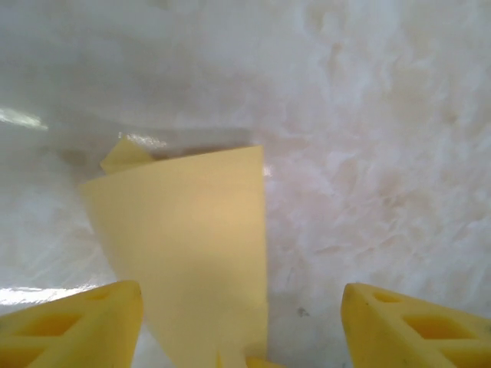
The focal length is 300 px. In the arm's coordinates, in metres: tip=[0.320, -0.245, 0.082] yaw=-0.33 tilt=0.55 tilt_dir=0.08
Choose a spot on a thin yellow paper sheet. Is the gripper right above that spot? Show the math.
Thin yellow paper sheet: at (178, 222)
Going straight down, the gripper lands at: (176, 226)
Gap right in the picture ≈ 0.000 m
Gap up in the picture ≈ 0.002 m
Picture right, in the arm's axes = (cos(yaw), sin(yaw)) = (cos(-0.33), sin(-0.33)) = (0.946, -0.324)
Picture up, in the arm's axes = (-sin(yaw), cos(yaw)) = (0.324, 0.946)
Move = gap right × picture right + gap up × picture up = 0.000 × (0.946, -0.324) + 0.002 × (0.324, 0.946) = (0.001, 0.002) m
New position = tip + move = (0.320, -0.245) + (0.001, 0.002) = (0.321, -0.243) m
Length of the move = √(0.001² + 0.002²) = 0.002 m
Lined up (within 0.02 m)? 0.002 < 0.02, so yes
